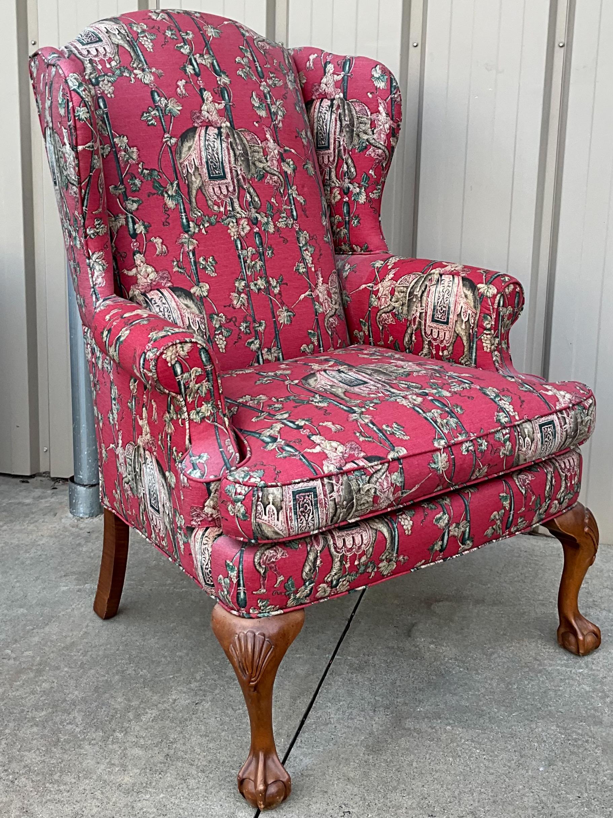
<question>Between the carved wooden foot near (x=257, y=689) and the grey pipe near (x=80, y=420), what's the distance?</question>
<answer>108 cm.</answer>
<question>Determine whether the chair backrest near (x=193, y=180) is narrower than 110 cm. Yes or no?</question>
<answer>Yes.</answer>
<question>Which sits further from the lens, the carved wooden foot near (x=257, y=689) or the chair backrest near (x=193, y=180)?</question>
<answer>The chair backrest.</answer>
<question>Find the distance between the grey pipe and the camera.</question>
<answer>281 cm.</answer>
